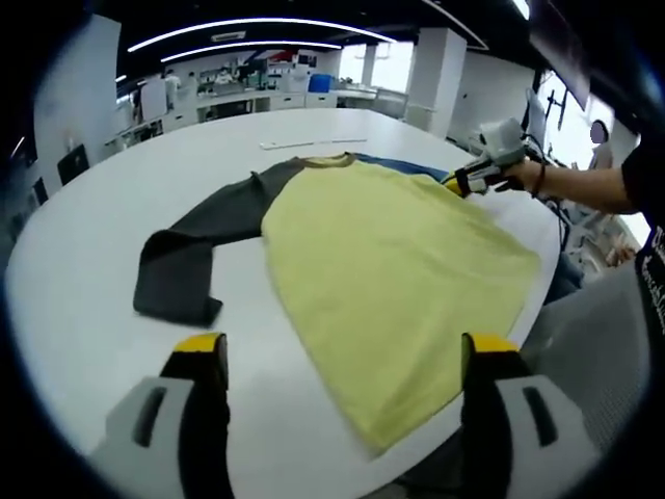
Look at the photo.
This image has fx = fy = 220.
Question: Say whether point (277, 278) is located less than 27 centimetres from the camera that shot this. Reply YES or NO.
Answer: YES

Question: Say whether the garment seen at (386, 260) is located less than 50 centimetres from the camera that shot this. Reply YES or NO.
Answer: YES

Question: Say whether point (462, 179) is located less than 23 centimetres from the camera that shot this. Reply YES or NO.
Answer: NO

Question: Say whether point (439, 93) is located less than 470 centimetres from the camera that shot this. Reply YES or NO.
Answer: YES

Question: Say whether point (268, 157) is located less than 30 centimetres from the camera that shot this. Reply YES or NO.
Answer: NO

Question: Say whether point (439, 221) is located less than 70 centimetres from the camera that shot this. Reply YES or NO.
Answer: YES

